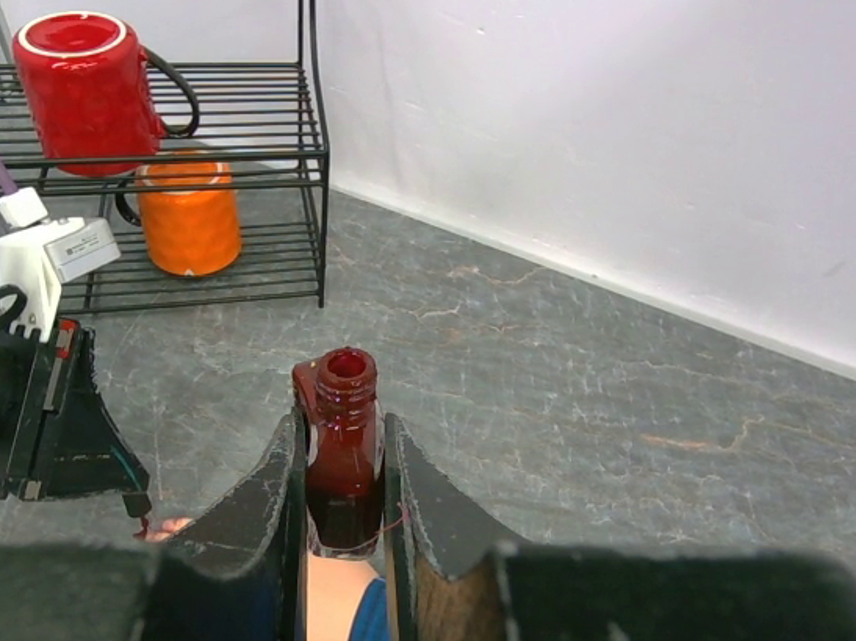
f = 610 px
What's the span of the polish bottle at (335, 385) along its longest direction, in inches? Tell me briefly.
1.7 in or so.
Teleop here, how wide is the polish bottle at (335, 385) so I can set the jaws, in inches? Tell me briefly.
The polish bottle at (335, 385): about 0.6 in.
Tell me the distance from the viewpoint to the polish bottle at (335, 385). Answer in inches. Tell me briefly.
The polish bottle at (335, 385) sits about 4.7 in away.
